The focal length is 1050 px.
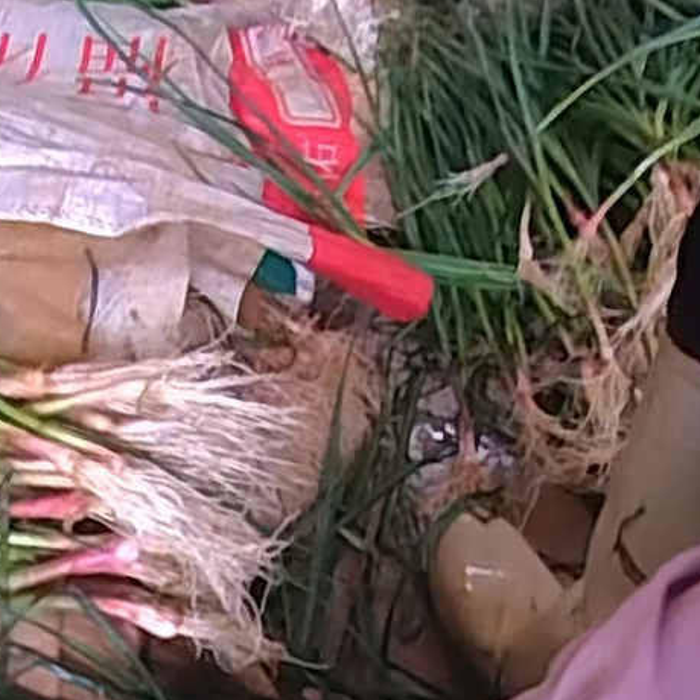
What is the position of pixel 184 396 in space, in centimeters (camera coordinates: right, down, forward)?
(-9.3, 2.6, 58.3)

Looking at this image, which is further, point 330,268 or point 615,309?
point 615,309

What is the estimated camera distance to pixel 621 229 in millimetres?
907

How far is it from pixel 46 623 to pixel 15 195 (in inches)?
10.73

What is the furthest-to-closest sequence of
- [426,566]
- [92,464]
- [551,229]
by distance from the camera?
1. [551,229]
2. [426,566]
3. [92,464]

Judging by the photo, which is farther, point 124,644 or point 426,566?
point 426,566

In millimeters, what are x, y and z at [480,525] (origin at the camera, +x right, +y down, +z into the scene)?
(94, 129, 787)

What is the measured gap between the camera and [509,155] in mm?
959

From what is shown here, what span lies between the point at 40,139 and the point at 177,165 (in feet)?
0.320

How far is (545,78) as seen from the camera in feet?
3.360

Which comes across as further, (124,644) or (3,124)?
(3,124)

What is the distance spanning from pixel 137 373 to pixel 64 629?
0.477 ft

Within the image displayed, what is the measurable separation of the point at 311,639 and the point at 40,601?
0.266 metres

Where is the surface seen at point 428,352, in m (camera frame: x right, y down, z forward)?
(0.068, 0.002, 0.940)

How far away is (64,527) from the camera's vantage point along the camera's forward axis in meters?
0.562

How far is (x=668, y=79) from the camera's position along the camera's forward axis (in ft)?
3.136

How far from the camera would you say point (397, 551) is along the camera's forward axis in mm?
825

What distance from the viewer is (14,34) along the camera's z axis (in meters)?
0.948

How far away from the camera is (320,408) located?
2.688 ft

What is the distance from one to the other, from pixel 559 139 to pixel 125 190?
1.488 ft

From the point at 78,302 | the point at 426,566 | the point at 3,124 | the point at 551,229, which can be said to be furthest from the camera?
the point at 551,229

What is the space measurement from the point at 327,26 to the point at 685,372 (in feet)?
1.922

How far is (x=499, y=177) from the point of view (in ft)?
3.190
